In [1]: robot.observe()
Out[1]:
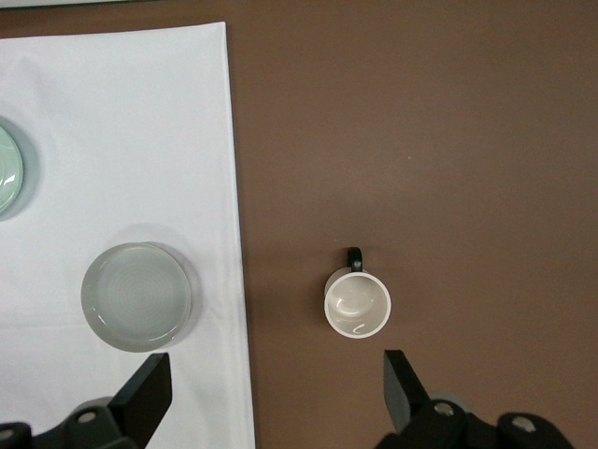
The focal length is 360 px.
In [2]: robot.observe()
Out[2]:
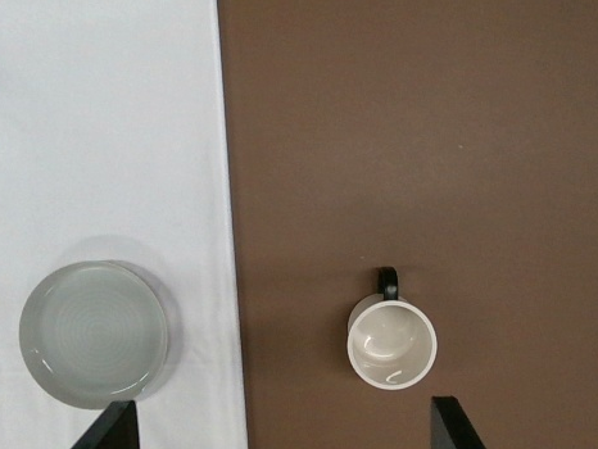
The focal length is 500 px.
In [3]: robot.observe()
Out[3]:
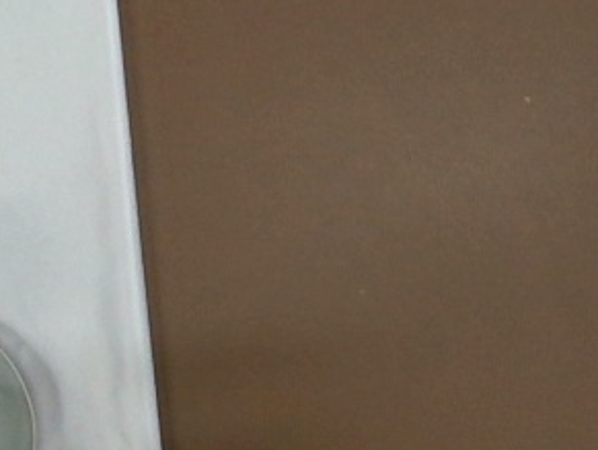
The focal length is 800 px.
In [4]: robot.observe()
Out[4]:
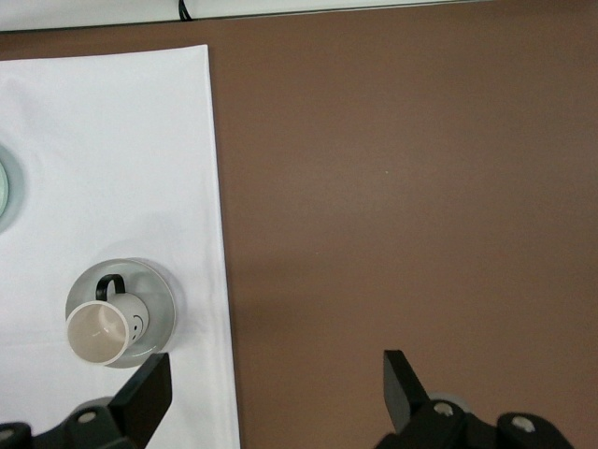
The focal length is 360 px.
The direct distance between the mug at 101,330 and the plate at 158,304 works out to 11cm.
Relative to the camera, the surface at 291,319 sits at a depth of 61cm.
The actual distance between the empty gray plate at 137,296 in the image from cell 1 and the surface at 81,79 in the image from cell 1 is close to 37cm.
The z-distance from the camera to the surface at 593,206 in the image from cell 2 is 58cm.
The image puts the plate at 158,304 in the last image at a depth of 61cm.
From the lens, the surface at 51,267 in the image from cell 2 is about 63cm away.
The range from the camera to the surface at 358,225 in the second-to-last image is 57cm.
